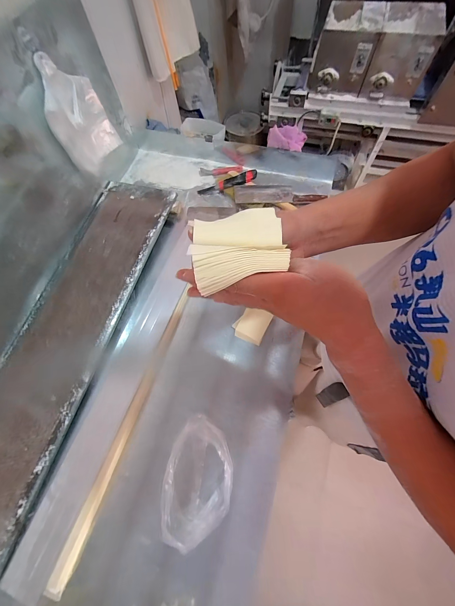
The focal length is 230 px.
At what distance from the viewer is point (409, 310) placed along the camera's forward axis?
24.6 centimetres

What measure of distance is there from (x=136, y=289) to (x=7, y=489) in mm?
571

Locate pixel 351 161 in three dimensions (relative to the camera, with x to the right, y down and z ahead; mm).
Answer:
(926, -1058, 1757)

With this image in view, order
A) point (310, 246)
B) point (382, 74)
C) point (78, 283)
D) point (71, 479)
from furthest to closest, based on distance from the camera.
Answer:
point (382, 74) → point (78, 283) → point (71, 479) → point (310, 246)

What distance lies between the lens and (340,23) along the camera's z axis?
131.5cm

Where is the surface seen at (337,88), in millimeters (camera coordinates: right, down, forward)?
(621, -1206, 1319)

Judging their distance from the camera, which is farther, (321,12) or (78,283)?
(321,12)

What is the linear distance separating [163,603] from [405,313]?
712 mm

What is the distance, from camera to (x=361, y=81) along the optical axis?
1272 mm

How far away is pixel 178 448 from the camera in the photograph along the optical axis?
0.521 m

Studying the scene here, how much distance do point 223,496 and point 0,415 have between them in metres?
0.612

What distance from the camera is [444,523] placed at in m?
0.226

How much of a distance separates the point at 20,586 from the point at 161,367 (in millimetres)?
489

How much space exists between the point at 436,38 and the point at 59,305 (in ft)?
6.228

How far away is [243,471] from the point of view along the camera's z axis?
21.14 inches

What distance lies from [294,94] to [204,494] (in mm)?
1955

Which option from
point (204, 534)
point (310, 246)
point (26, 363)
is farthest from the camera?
point (26, 363)

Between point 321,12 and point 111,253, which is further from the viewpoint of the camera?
point 321,12

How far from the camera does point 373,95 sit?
1.288 m

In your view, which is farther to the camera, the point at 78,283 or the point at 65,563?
the point at 78,283

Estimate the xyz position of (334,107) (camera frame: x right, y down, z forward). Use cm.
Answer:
(62.3, -113.5, 136.0)

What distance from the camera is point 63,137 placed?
0.647 metres

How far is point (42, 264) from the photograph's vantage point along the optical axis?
0.708 meters
